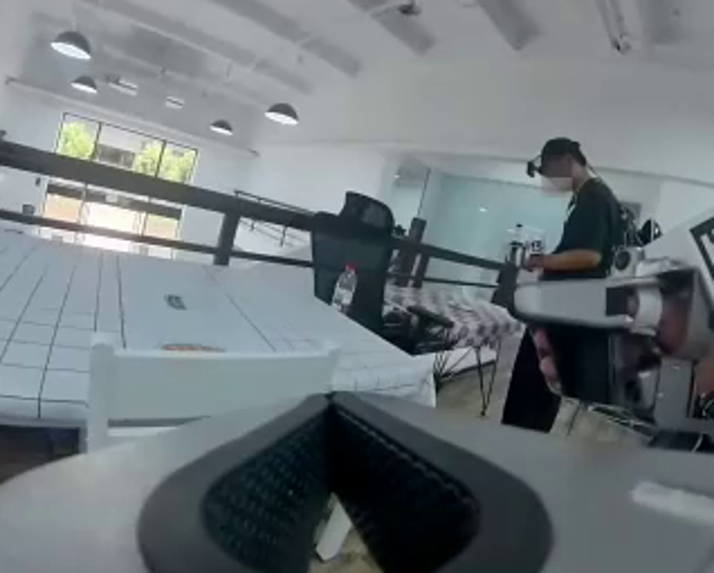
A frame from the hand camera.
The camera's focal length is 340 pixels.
Looking at this photo, what's the depth of the chair @ 203,387? No need to be exact.
=> 0.4 m from the camera.
Which is farther out, pixel 340,246 or pixel 492,25?
=> Pixel 492,25 is more distant.
Camera distance of pixel 55,108? No need to be exact.
=> 3.9 m or so.
